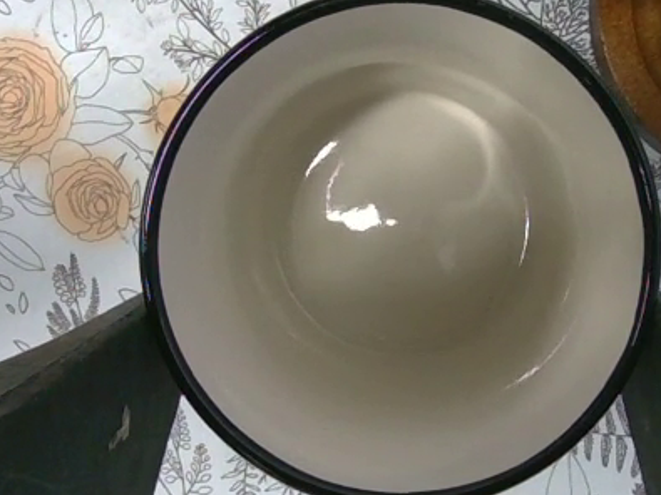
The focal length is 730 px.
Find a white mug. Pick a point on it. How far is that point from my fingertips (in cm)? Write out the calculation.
Where the fingertips would meet: pixel (398, 298), depth ≈ 14.9 cm
White mug: pixel (402, 250), depth ≈ 14.6 cm
Ahead = object depth − fingertip depth = 14.6 − 14.9 = -0.3 cm
Right of the fingertips ≈ 0.1 cm
Down from the fingertips ≈ -1.0 cm
Straight-line distance = √(ahead² + right² + down²) = √((-0.3)² + 0.1² + (-1.0)²) = 1.0 cm
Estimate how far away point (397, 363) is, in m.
0.145
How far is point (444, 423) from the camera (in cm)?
13.3
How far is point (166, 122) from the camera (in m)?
0.230
